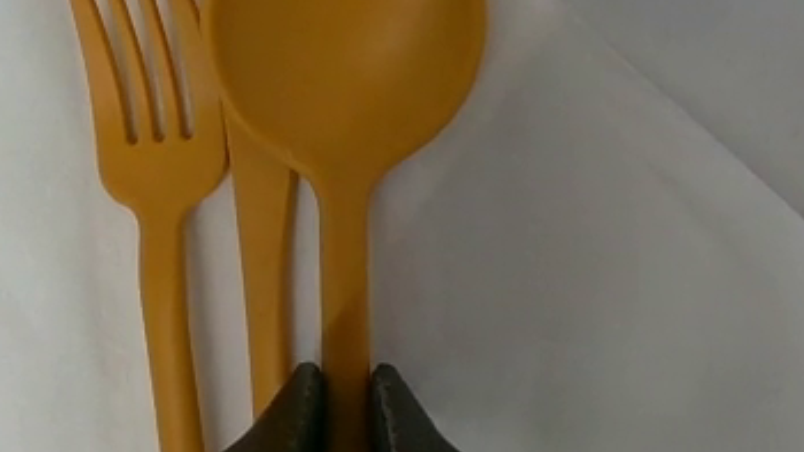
For avoiding the white paper napkin at pixel x=614, y=317, which lateral direction is correct for the gripper?
left

If the robot moves its gripper to the left, does the gripper head away from the fork at pixel x=159, y=127? Return a boolean.
false

Is 50 millimetres of forward travel too little to carry the fingertips to the point where they line up with the fork at pixel x=159, y=127? Return a boolean.
false

